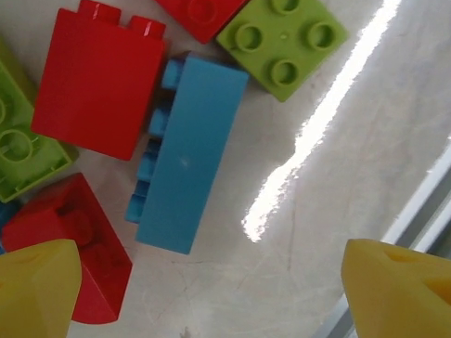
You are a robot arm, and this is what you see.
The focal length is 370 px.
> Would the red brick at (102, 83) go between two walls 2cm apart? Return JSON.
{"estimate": false}
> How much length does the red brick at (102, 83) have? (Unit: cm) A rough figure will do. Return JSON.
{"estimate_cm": 5}
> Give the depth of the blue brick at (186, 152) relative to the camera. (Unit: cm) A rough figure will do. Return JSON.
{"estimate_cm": 11}
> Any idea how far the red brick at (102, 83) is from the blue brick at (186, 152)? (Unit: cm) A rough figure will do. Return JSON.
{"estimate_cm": 3}
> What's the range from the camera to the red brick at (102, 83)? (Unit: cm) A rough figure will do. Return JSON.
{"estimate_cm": 11}
